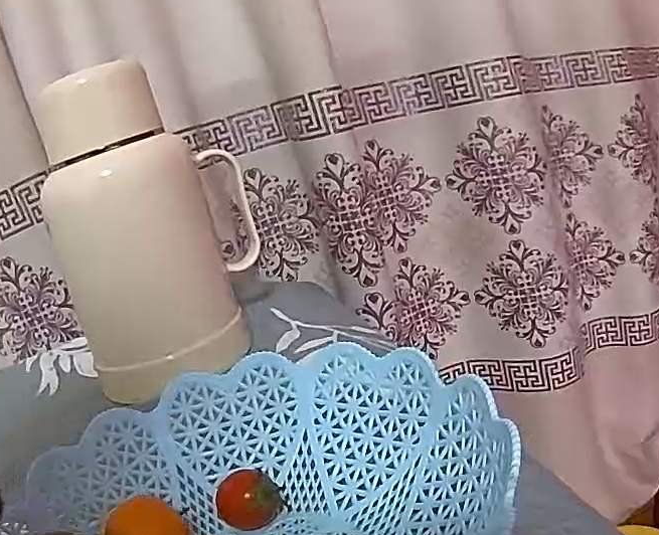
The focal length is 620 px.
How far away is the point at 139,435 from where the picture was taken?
28.4 cm

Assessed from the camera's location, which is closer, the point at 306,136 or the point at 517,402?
the point at 306,136

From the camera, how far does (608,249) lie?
2.779 ft

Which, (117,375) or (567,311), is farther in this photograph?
(567,311)

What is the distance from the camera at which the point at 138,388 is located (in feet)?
1.415

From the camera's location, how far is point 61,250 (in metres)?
0.427

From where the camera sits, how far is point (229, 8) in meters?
0.667

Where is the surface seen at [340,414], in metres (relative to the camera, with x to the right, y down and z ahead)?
(0.005, 0.067, 0.277)

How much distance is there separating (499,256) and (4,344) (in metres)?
0.615

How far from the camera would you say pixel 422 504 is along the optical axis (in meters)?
0.223

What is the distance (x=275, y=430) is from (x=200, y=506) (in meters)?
0.051

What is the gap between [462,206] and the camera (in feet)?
2.576

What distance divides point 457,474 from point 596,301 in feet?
2.390

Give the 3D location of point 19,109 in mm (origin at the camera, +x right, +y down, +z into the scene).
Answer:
(-325, -187, 593)

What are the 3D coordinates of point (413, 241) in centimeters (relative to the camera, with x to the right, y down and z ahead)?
(10.6, -3.5, 79.8)

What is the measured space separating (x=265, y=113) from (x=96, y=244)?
0.341m

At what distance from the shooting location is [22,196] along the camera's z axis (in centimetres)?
61.0

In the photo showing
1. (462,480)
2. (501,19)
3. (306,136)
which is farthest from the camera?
(501,19)

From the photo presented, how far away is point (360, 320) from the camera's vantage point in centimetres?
50.8

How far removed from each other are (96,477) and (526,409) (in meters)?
0.707

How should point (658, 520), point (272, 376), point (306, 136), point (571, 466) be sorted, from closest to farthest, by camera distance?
point (272, 376), point (306, 136), point (571, 466), point (658, 520)

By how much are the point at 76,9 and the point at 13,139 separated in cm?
16.2
